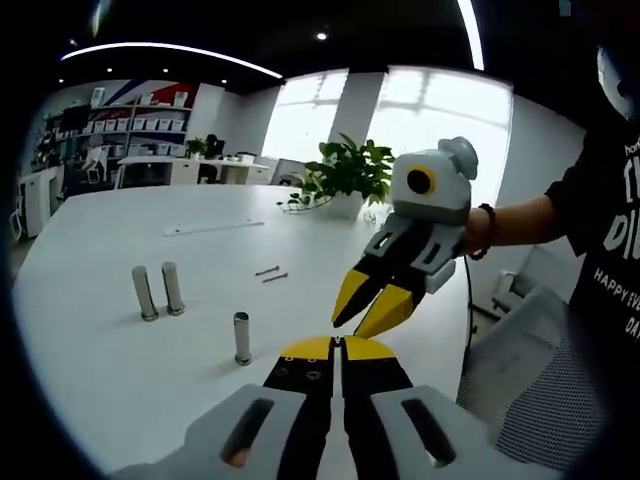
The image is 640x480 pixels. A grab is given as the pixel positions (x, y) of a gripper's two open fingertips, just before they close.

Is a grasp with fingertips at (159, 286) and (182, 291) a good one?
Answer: Yes

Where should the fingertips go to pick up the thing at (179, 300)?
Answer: [[156, 289], [186, 285]]

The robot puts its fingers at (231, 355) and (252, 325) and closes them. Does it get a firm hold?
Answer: Yes

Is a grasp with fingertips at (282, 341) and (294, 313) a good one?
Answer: No

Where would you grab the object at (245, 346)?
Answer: [[223, 338], [260, 339]]

